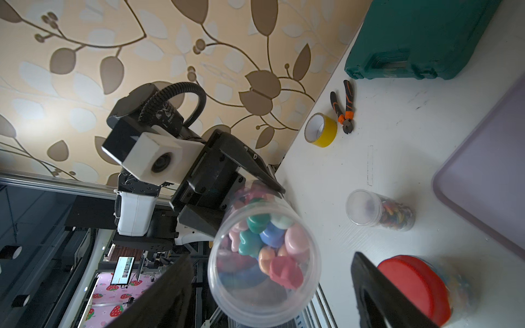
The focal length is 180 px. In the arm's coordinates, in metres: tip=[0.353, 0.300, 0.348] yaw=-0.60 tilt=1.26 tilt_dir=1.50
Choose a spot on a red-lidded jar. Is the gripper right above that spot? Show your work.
Red-lidded jar: pixel (427, 280)
Where the gripper would land: (305, 266)
Error right in the picture: about -0.013 m, ignoring height (the point only appears right of the landing spot because of the viewpoint)
Error up in the picture: about -0.011 m
Picture right, in the arm's axes = (cos(yaw), sin(yaw)) = (cos(-0.60), sin(-0.60)) = (0.825, -0.565)
Picture up, in the arm's axes = (-sin(yaw), cos(yaw)) = (0.565, 0.825)
Move = error right * picture right + error up * picture up = -0.013 * (0.825, -0.565) + (-0.011) * (0.565, 0.825) = (-0.017, -0.002) m
New position = tip + move = (0.353, 0.300) + (-0.017, -0.002) = (0.336, 0.298) m
Distance to move = sqrt((-0.017)^2 + (-0.002)^2) = 0.017 m
Lined up (within 0.02 m)? 0.017 < 0.02, so yes
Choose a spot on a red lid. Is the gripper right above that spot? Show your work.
Red lid: pixel (405, 270)
Where the gripper would land: (305, 266)
Error right in the picture: about -0.031 m, ignoring height (the point only appears right of the landing spot because of the viewpoint)
Error up in the picture: about -0.002 m
Picture right, in the arm's axes = (cos(yaw), sin(yaw)) = (cos(-0.60), sin(-0.60)) = (0.825, -0.565)
Picture up, in the arm's axes = (-sin(yaw), cos(yaw)) = (0.565, 0.825)
Move = error right * picture right + error up * picture up = -0.031 * (0.825, -0.565) + (-0.002) * (0.565, 0.825) = (-0.027, 0.016) m
New position = tip + move = (0.353, 0.300) + (-0.027, 0.016) = (0.326, 0.316) m
Distance to move = sqrt((-0.027)^2 + 0.016^2) = 0.031 m
Lined up (within 0.02 m)? 0.031 >= 0.02, so no
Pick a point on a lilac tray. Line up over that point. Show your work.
Lilac tray: pixel (478, 182)
Where the gripper would land: (305, 266)
Error right in the picture: about 0.045 m
Error up in the picture: about 0.104 m
Picture right, in the arm's axes = (cos(yaw), sin(yaw)) = (cos(-0.60), sin(-0.60)) = (0.825, -0.565)
Picture up, in the arm's axes = (-sin(yaw), cos(yaw)) = (0.565, 0.825)
Move = error right * picture right + error up * picture up = 0.045 * (0.825, -0.565) + 0.104 * (0.565, 0.825) = (0.096, 0.060) m
New position = tip + move = (0.353, 0.300) + (0.096, 0.060) = (0.449, 0.360) m
Distance to move = sqrt(0.096^2 + 0.060^2) = 0.113 m
Lined up already (within 0.02 m)? 0.113 >= 0.02, so no
